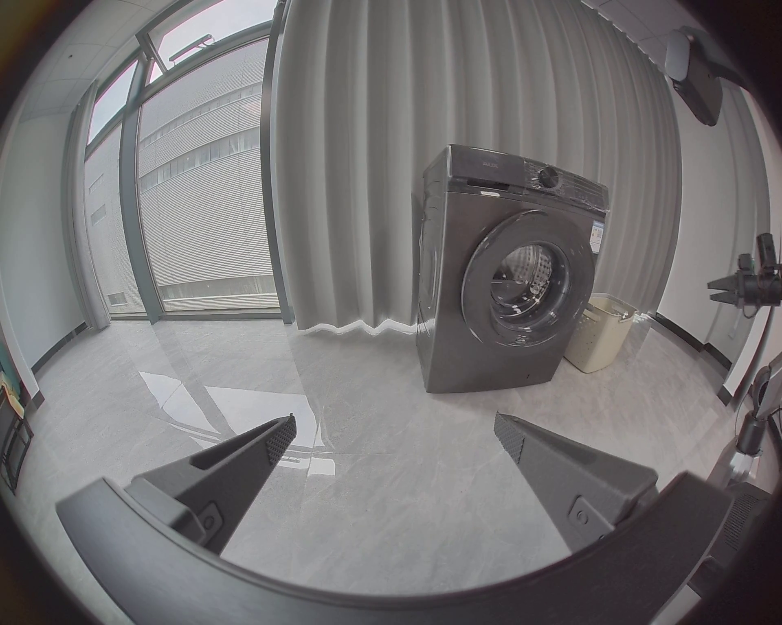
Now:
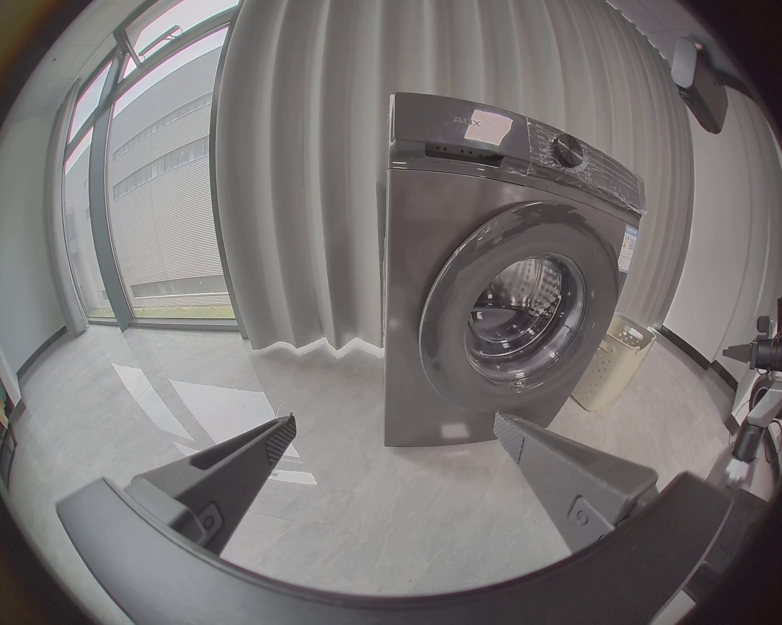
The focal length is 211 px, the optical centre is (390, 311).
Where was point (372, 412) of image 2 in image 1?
[411, 372]
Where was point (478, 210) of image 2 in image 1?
[495, 216]
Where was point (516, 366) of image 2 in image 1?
[525, 324]
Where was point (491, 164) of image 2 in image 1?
[502, 189]
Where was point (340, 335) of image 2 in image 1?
[377, 315]
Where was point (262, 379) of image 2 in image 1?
[312, 353]
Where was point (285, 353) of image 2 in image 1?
[327, 333]
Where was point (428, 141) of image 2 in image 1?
[468, 177]
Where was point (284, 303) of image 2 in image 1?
[330, 289]
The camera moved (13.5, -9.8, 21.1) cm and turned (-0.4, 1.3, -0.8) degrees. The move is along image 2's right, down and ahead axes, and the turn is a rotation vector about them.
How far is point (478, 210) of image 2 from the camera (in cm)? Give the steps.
Same point in image 1: (495, 216)
Lens distortion: too large to triangulate
Depth ≈ 28.9 cm
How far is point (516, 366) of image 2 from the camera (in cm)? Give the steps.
Same point in image 1: (525, 324)
Lens distortion: too large to triangulate
Depth ≈ 47.3 cm
